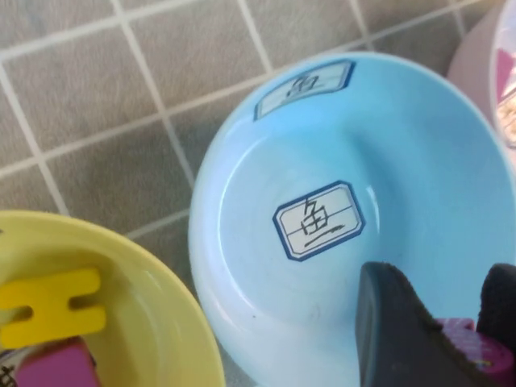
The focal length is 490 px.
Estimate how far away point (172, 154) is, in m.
0.197
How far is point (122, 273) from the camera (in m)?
0.177
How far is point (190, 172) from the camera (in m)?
0.199
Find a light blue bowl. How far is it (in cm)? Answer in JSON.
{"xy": [403, 161], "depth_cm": 20.7}
